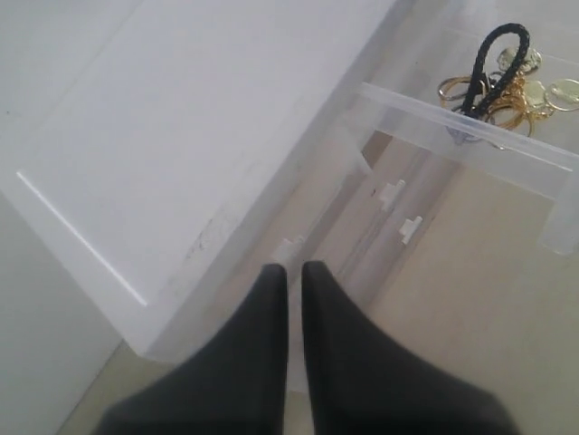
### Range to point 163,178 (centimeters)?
Roughly 30.0 cm.

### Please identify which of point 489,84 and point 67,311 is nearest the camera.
Point 489,84, it seems.

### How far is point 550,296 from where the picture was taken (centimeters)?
Around 38.5 cm.

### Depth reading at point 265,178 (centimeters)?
It's about 25.5 cm away.

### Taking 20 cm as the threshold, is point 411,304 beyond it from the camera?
Yes.

